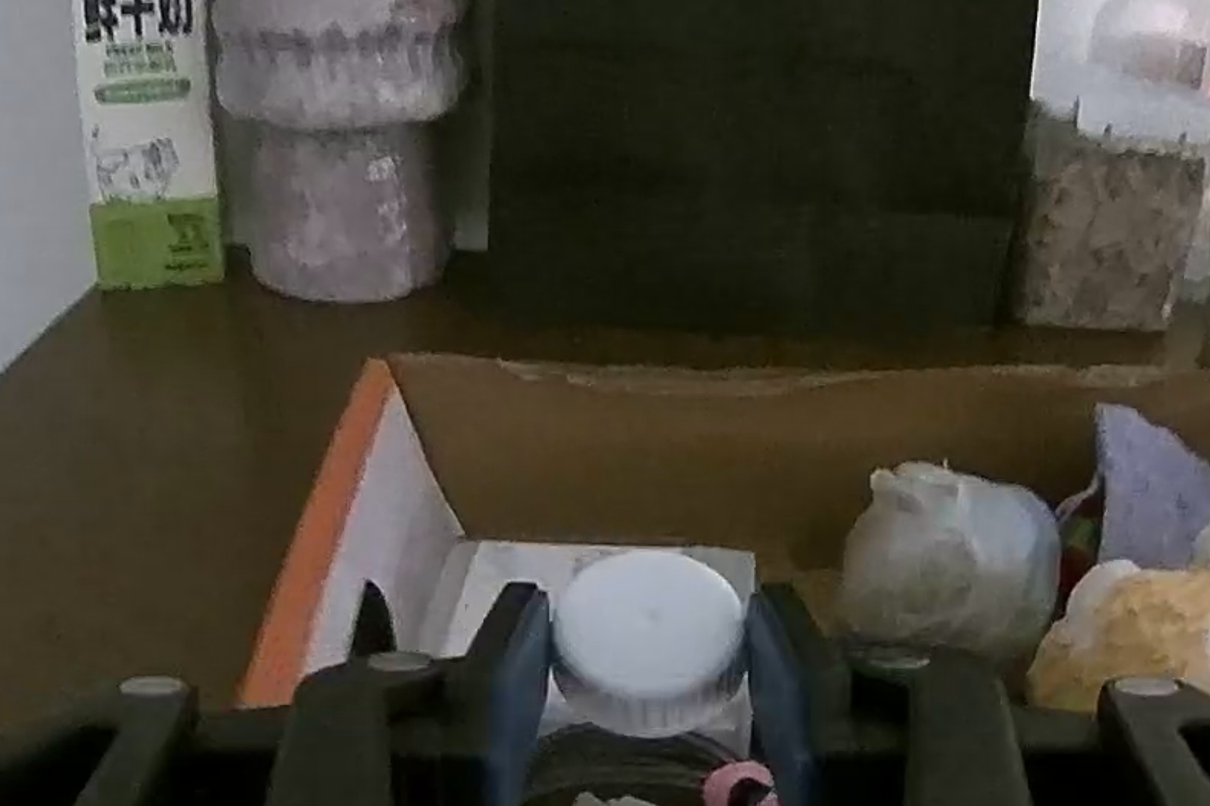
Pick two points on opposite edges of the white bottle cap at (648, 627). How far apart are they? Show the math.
Physical size ≈ 2.3 cm
Edge pixels: (648, 549), (648, 736)
Size in pixels = 736 - 549 = 187 px
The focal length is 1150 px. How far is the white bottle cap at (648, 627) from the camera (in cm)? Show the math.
Depth = focal length * physical size / size in pixels = 1150 * 2.3 / 187 = 14.1 cm
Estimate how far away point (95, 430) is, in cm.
43.9
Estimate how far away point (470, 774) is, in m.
0.093
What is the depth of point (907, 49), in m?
0.511
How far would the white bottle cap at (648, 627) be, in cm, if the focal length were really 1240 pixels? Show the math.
Depth = focal length * physical size / size in pixels = 1240 * 2.3 / 187 = 15.3 cm
